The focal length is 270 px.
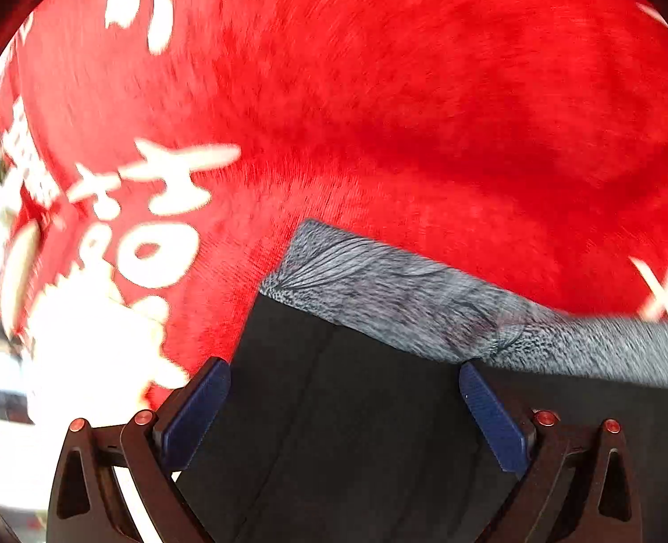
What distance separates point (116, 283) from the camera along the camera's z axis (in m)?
0.186

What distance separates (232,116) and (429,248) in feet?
0.500

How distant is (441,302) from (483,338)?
26mm

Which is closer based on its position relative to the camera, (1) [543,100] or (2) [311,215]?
(1) [543,100]

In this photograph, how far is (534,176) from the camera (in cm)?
12.5

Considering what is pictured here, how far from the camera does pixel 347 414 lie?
0.347 feet

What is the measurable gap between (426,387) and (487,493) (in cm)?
6.2

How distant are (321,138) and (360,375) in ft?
0.458

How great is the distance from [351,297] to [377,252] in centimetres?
2.6

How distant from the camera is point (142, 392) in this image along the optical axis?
0.130 metres

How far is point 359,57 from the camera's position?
0.102 meters

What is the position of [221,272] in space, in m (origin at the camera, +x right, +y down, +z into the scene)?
(-0.070, 0.001, 0.161)

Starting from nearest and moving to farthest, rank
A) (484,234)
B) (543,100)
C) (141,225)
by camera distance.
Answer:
1. (543,100)
2. (484,234)
3. (141,225)

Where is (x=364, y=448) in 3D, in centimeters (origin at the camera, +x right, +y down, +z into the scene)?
(1.2, 7.4, 9.7)

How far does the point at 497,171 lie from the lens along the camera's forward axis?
13.4cm

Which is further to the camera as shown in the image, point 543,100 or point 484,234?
point 484,234

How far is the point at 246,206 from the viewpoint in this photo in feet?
0.589

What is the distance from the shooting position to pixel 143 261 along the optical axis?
0.191m

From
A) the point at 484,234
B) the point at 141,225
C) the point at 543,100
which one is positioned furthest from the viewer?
the point at 141,225

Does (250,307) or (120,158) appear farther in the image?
(120,158)

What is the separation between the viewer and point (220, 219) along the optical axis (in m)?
0.183

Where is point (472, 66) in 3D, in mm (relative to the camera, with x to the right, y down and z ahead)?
(61, -93, 86)

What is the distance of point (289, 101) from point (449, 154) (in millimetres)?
98
